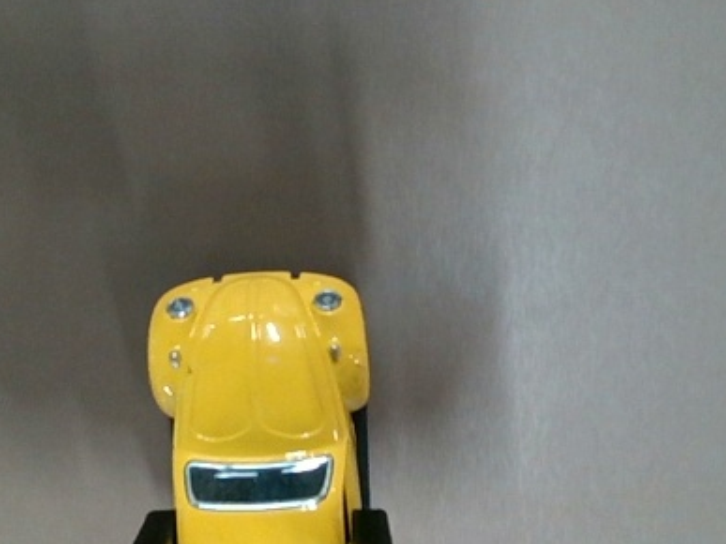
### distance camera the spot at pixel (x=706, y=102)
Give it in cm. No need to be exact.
~16 cm

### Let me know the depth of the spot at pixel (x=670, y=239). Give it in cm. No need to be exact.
~16 cm

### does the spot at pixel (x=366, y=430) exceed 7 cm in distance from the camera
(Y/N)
Y

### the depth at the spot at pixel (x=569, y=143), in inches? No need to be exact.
~6 in

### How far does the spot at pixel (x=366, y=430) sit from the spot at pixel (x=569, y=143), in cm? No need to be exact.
~8 cm

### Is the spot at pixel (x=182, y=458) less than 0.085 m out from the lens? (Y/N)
N

